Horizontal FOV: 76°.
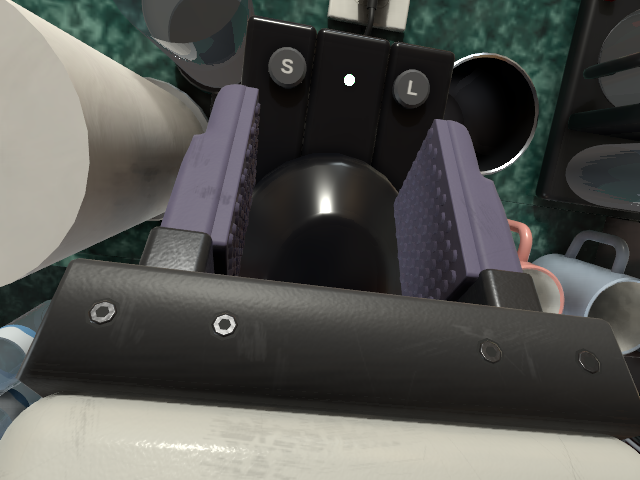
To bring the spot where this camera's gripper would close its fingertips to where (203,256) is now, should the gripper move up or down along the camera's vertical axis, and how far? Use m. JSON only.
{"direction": "down", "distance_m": 0.030}

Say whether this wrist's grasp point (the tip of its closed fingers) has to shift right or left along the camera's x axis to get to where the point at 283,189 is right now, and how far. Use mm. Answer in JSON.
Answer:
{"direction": "left", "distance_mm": 24}

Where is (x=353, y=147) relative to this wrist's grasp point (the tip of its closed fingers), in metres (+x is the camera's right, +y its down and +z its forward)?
(0.014, -0.025, 0.104)

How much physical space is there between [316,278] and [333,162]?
61mm

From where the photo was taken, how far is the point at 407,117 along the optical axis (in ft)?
0.762

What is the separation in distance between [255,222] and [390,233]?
0.070 m

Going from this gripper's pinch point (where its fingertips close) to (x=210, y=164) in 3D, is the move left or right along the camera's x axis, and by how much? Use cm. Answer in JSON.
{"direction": "left", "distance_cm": 2.9}

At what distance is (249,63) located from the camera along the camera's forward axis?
21.9 centimetres

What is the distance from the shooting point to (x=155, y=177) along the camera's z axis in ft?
0.875

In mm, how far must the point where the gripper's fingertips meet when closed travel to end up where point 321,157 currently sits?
94

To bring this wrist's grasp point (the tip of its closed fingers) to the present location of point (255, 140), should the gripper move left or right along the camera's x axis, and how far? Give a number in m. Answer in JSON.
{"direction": "left", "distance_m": 0.022}

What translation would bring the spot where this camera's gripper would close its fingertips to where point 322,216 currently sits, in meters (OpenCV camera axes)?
(-0.004, 0.015, 0.073)

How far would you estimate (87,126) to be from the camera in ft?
0.551

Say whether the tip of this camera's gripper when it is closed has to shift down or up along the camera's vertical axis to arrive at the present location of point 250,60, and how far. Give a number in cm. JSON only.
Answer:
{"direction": "up", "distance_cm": 6.8}

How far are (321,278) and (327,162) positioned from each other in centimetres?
6.1

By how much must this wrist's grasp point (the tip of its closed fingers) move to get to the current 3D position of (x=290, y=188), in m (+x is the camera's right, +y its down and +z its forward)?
(-0.020, 0.001, 0.082)

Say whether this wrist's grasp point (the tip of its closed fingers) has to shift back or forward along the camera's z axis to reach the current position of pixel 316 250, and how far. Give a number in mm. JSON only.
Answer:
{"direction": "forward", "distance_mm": 74}

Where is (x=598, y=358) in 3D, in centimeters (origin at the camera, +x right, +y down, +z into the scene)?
(4.8, 2.0, 7.1)

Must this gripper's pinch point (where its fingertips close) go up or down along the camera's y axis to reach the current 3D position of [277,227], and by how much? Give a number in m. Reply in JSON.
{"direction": "down", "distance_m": 0.021}

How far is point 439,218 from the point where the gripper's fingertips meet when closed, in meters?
0.042
